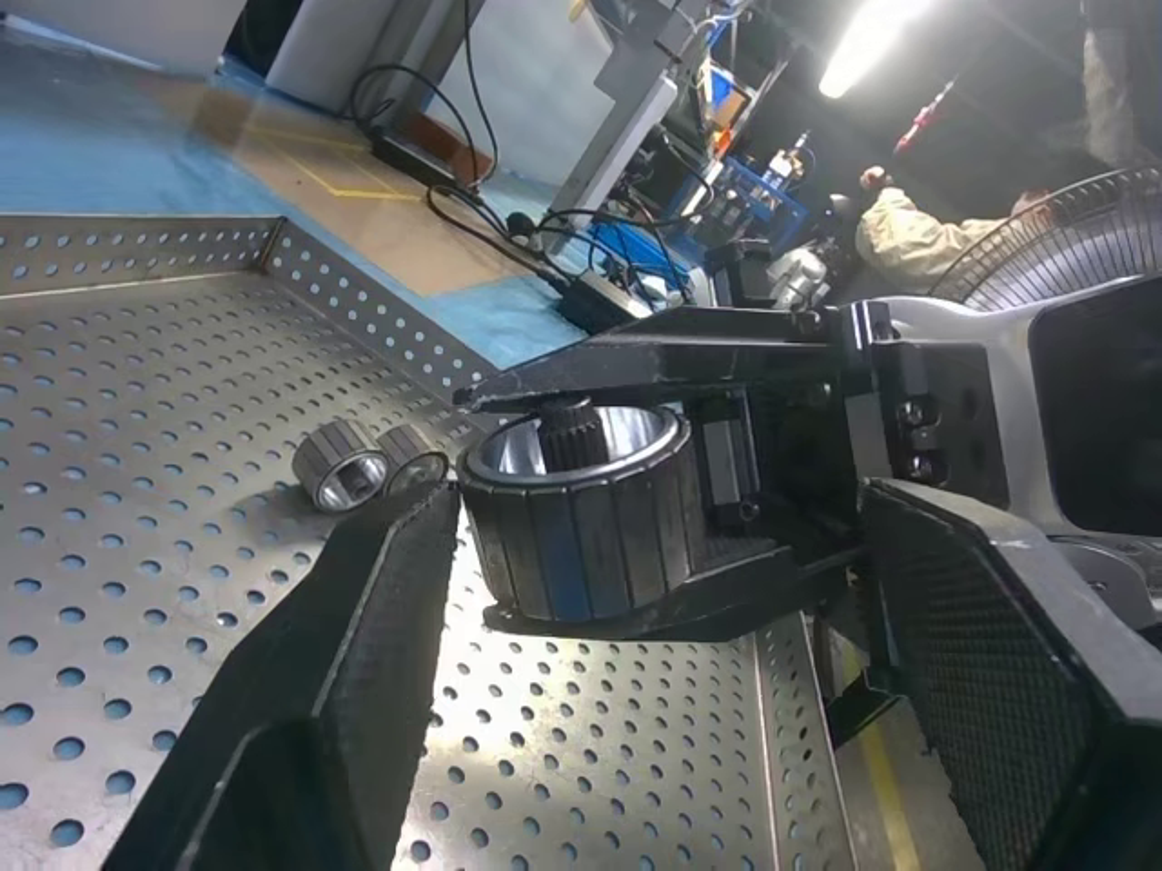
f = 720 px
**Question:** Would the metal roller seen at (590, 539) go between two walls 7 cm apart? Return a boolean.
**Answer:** true

